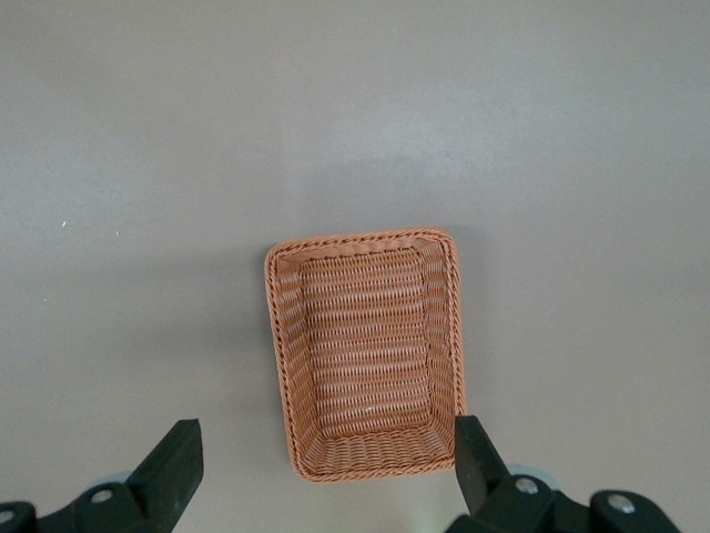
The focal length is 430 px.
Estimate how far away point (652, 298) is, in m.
0.61
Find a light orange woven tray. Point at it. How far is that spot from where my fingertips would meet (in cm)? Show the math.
Where the fingertips would meet: at (329, 424), depth ~ 16.4 cm
Light orange woven tray: at (363, 305), depth ~ 60.5 cm
Ahead = object depth - fingertip depth = 60.5 - 16.4 = 44.1 cm
Right of the fingertips ~ 1.9 cm
Down from the fingertips ~ -0.7 cm
Straight-line distance = sqrt(ahead**2 + right**2 + down**2) = sqrt(44.1**2 + 1.9**2 + (-0.7)**2) = 44.1 cm
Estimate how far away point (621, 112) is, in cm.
56.4
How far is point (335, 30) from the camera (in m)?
0.55
